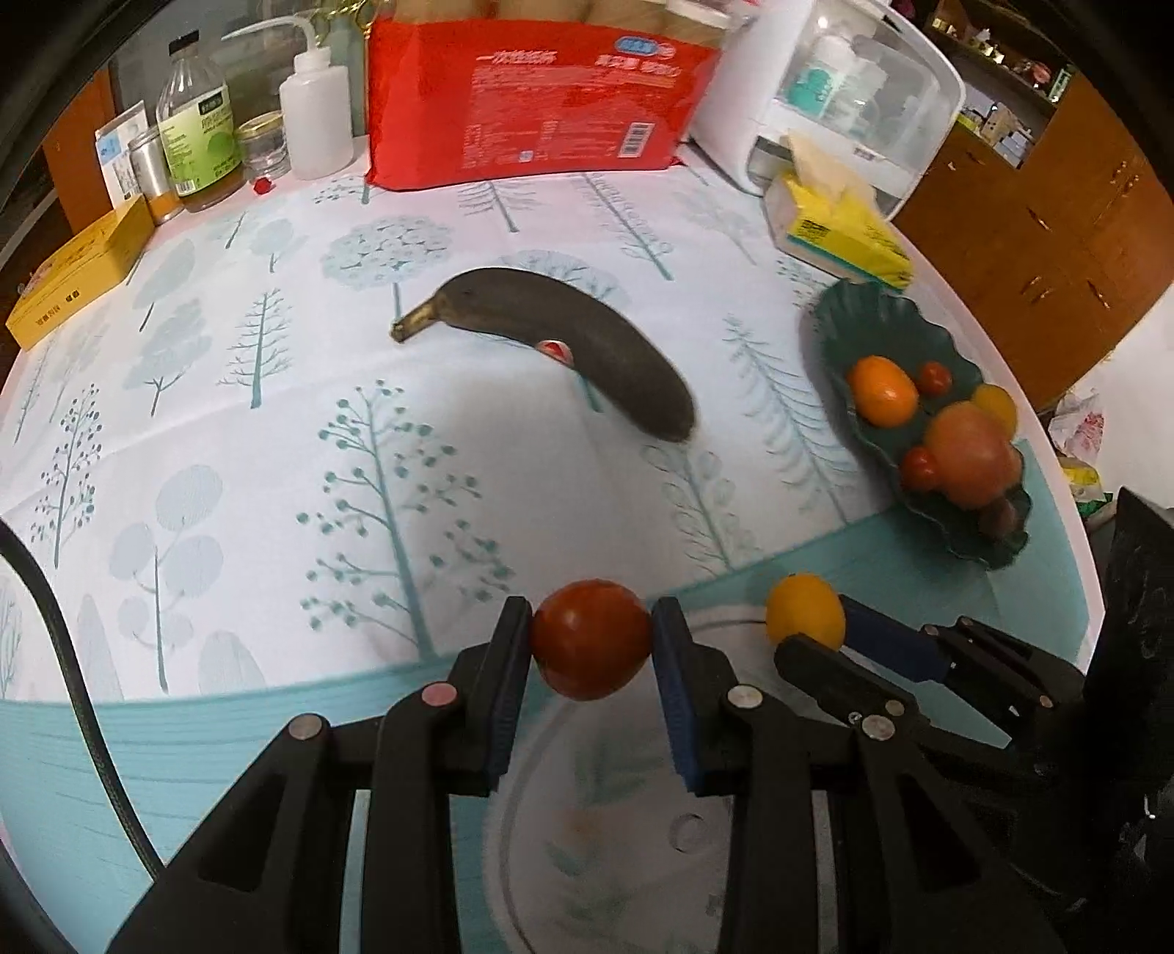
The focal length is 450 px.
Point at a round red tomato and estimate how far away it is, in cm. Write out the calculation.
Position in the image: (591, 650)
Edges: (538, 666), (647, 609)
Apparent size = sqrt((647 - 538)^2 + (666 - 609)^2) = 123 px
Physical size: about 3.2 cm
Distance = focal length * physical size / apparent size = 450 * 3.2 / 123 = 11.7 cm
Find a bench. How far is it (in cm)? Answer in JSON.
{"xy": [221, 456], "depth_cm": 16.0}
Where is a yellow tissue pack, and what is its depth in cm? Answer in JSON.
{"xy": [837, 228], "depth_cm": 28.0}
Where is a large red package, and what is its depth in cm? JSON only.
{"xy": [536, 111], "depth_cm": 23.4}
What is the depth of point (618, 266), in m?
0.258
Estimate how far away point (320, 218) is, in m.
0.241
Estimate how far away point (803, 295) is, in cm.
29.2
